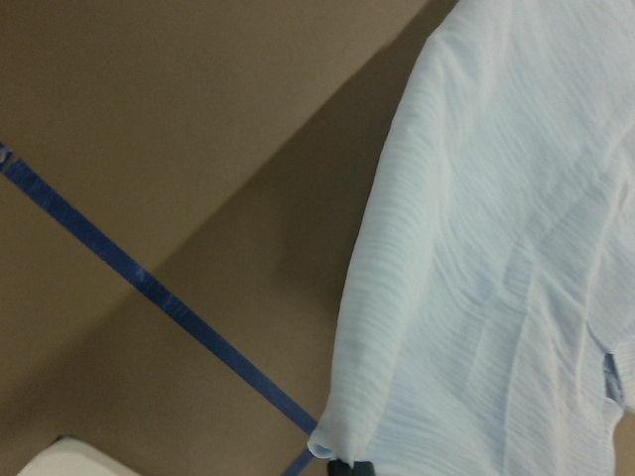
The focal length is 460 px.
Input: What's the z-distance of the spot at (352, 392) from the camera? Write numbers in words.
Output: Seventeen centimetres.
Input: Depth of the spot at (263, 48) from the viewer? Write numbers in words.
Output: Twenty-five centimetres.
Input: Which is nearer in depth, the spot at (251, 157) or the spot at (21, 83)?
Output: The spot at (21, 83).
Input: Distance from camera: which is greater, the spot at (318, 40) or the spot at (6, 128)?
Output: The spot at (318, 40).
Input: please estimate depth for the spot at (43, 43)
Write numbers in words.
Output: Twenty-one centimetres.
